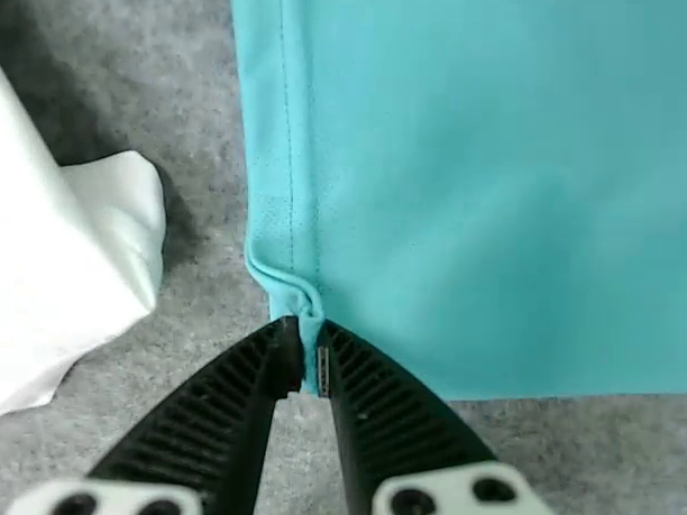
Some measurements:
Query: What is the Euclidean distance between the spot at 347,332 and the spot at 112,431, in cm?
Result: About 12 cm apart.
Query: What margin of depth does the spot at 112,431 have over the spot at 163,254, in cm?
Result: The spot at 112,431 is 3 cm farther back.
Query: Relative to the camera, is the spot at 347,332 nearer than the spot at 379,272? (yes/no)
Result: yes
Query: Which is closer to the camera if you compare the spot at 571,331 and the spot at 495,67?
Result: The spot at 495,67 is closest.
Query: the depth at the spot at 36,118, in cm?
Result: Estimated at 14 cm.
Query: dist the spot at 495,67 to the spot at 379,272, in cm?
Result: Just about 7 cm.
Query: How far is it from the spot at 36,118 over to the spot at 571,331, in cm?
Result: roughly 18 cm
